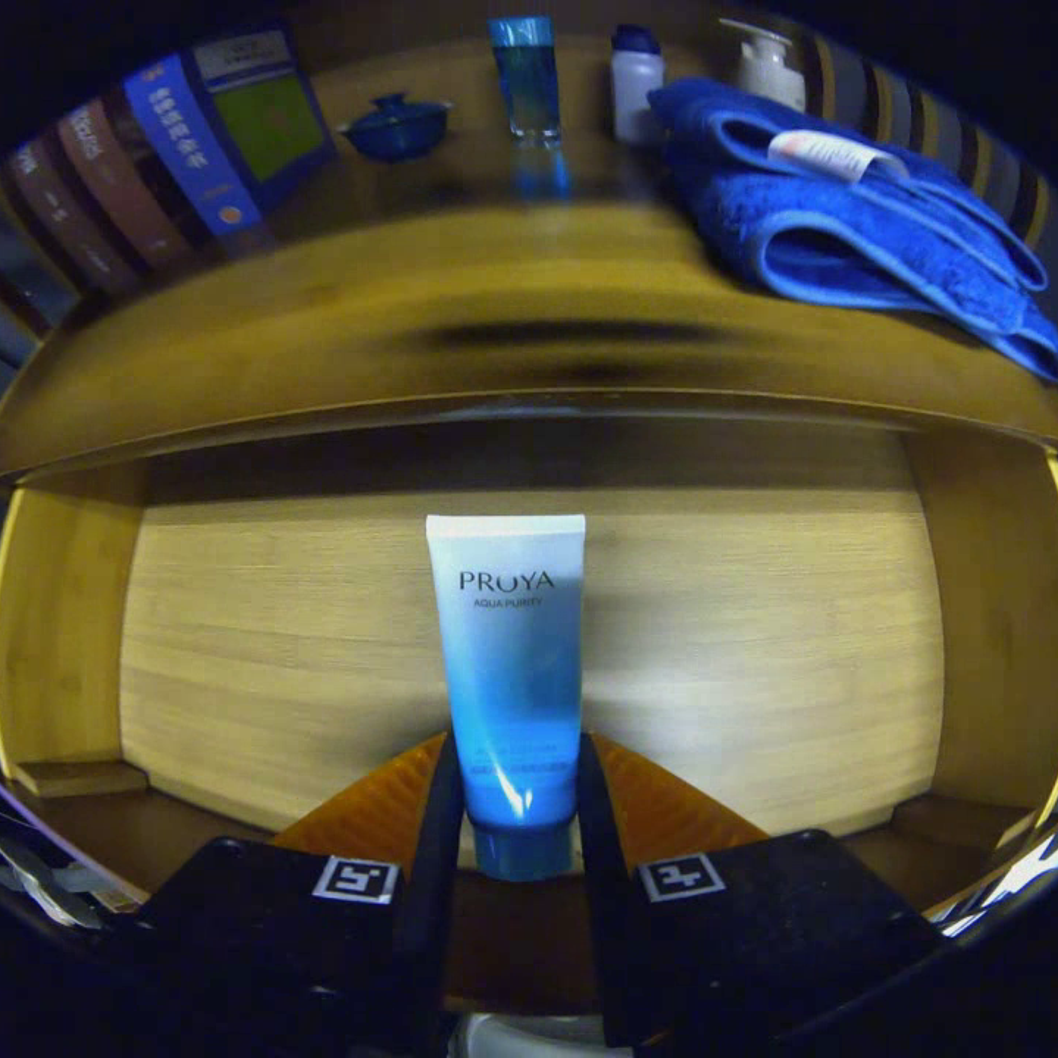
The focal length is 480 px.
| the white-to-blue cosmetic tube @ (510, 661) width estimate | 33 mm |
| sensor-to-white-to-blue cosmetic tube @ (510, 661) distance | 110 mm |
